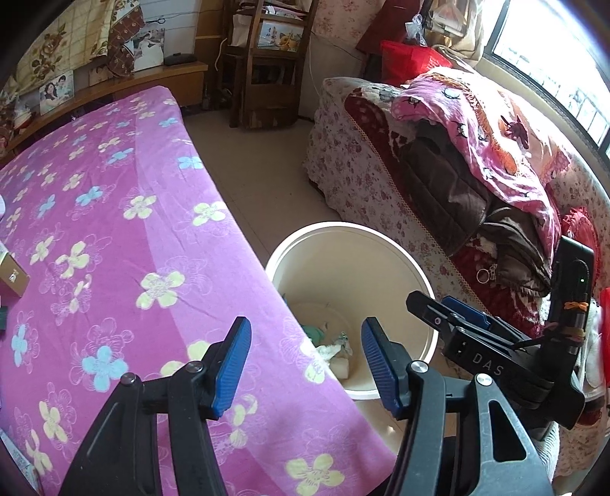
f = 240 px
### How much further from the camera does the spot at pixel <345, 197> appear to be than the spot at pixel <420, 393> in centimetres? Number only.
74.9

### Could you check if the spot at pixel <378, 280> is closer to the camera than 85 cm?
Yes.

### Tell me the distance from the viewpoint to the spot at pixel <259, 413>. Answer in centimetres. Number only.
12.8

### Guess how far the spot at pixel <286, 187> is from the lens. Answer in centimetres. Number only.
94.6

